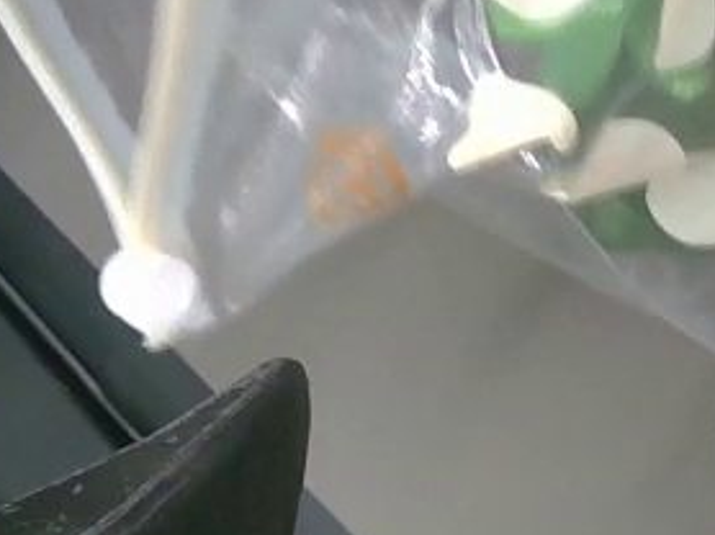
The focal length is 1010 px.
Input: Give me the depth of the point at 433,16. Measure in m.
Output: ~0.182 m
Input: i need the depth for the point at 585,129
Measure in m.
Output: ~0.174 m
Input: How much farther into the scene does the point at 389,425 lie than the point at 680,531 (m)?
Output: ~0.052 m
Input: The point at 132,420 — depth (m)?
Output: ~0.386 m
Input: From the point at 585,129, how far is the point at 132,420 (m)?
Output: ~0.256 m
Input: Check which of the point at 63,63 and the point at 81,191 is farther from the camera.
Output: the point at 81,191
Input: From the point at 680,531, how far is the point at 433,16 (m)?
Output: ~0.176 m
